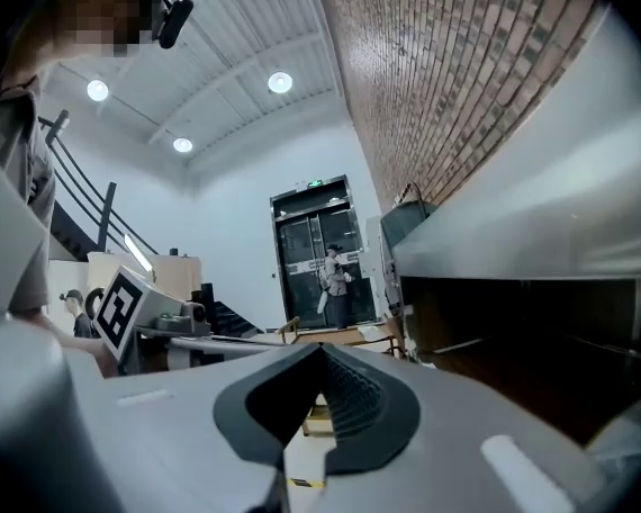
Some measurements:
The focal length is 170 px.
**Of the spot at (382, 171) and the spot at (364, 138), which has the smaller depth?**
spot at (382, 171)

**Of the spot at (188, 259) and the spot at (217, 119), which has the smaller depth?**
spot at (188, 259)

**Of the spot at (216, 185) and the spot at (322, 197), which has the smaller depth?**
spot at (322, 197)

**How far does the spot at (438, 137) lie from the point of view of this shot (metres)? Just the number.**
0.76

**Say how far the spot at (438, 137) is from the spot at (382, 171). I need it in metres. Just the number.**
1.72

